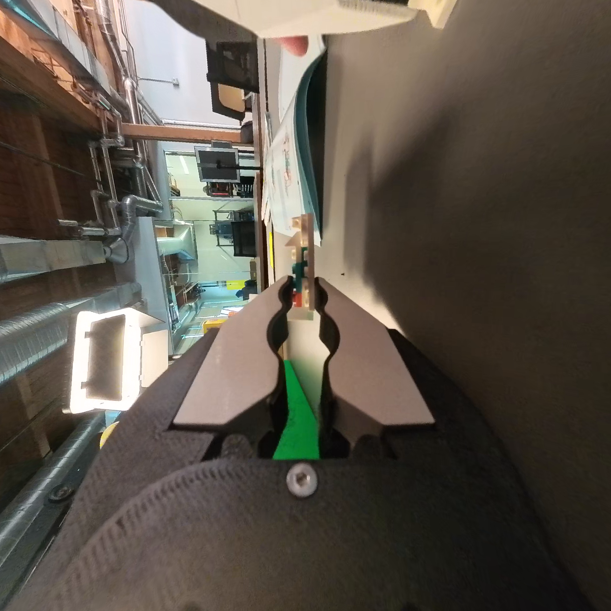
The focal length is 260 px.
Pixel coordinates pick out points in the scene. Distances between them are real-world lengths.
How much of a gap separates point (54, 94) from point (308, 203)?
4710 millimetres

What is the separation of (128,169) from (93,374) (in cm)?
574.3

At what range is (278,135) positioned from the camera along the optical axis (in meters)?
0.227

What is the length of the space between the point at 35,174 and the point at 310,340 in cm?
465.8

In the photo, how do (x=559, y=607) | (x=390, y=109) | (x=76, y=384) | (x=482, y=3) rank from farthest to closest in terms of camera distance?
(x=76, y=384), (x=390, y=109), (x=482, y=3), (x=559, y=607)

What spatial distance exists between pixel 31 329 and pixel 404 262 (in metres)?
3.328

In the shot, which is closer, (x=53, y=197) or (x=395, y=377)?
(x=395, y=377)

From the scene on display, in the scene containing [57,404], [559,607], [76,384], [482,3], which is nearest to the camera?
[559,607]

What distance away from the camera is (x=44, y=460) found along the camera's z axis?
2825 mm

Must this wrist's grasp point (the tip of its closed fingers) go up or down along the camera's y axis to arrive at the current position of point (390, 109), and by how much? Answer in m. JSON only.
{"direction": "up", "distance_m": 0.061}

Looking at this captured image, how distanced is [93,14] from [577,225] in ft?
22.645

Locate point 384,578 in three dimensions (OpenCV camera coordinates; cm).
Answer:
(1.2, 4.2, 3.9)

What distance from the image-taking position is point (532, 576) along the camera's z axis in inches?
1.56

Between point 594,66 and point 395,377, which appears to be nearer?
point 594,66

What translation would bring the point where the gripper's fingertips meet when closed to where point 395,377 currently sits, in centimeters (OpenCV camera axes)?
(2.7, 3.7, -7.6)

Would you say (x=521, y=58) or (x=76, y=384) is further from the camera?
(x=76, y=384)

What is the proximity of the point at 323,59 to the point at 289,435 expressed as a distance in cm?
28.8

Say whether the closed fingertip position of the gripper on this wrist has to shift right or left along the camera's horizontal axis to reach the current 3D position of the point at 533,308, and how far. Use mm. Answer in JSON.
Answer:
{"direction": "right", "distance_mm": 49}

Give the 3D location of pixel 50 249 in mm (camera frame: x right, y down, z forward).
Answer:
(-2686, -588, 2700)

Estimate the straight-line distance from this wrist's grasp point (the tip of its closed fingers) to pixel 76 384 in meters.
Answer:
0.607

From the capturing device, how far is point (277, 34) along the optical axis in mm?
99

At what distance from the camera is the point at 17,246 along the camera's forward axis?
7.532 ft

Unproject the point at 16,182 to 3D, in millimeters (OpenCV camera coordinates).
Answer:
(-3452, -1468, 3060)

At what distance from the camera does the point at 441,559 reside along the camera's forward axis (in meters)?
0.041

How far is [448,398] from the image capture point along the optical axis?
71 millimetres

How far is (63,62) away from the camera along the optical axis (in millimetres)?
3067

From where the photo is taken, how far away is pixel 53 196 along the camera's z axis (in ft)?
10.581
